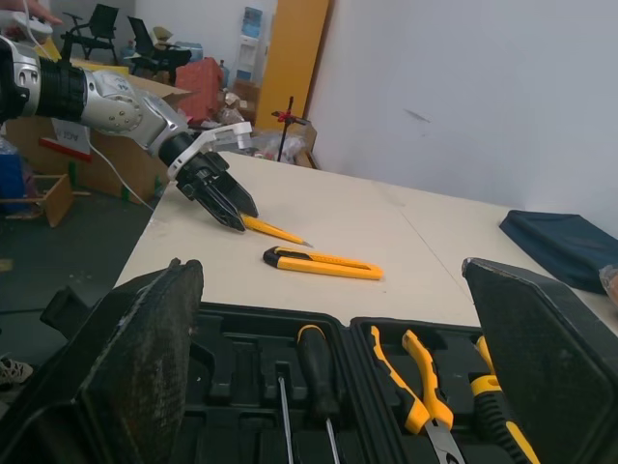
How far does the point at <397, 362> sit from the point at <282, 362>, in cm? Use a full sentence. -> Between the point at <282, 362> and the point at <397, 362>, the distance is 9 cm.
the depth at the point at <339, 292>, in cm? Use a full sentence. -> Along the camera's viewing axis, the point at <339, 292> is 41 cm out.
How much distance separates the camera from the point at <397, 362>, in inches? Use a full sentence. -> Relative to the camera, the point at <397, 362> sits at a depth of 12 in.
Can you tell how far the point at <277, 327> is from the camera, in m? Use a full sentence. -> The distance between the lens and the point at <277, 327> is 0.30 m.
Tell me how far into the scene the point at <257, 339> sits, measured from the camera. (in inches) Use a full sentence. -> The point at <257, 339> is at a depth of 12 in.
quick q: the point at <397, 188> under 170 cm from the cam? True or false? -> true
